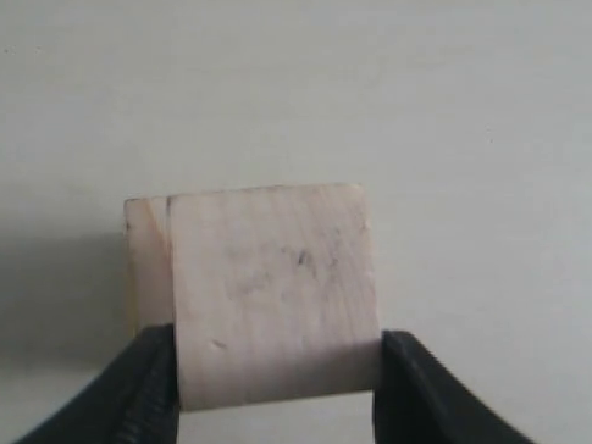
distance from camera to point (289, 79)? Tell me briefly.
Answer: Around 38.6 centimeters.
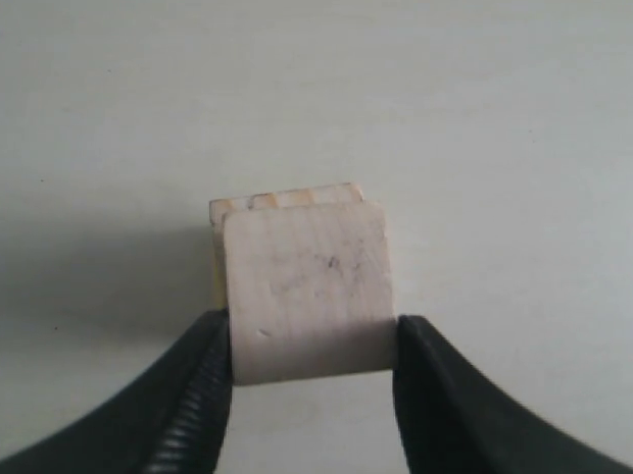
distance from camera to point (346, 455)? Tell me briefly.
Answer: Around 33.4 centimeters.
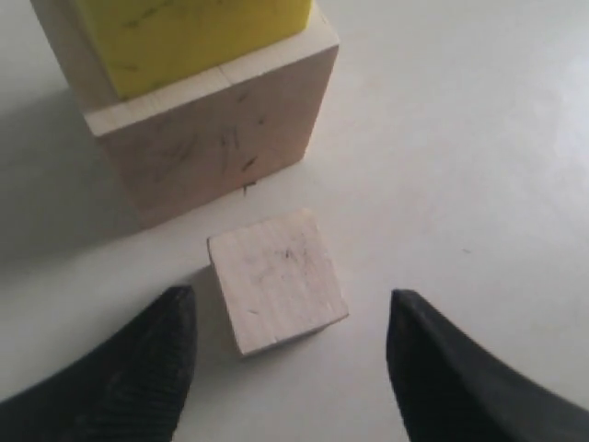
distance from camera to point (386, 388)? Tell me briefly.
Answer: Around 17.9 centimeters.
